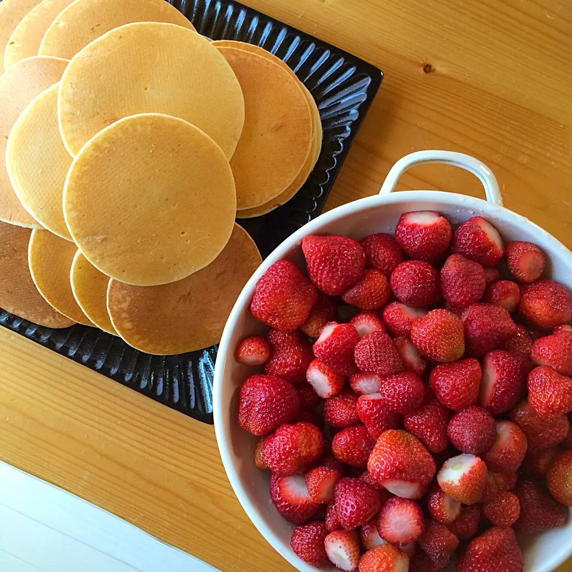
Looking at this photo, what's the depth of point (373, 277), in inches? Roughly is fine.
around 17 inches
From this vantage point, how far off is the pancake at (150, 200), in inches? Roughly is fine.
around 19 inches
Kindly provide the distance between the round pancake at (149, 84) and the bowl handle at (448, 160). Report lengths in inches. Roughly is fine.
around 7 inches
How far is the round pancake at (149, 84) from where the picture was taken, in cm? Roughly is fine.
around 48 centimetres
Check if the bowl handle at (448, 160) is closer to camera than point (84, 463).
yes
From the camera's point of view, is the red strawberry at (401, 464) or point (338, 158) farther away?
point (338, 158)
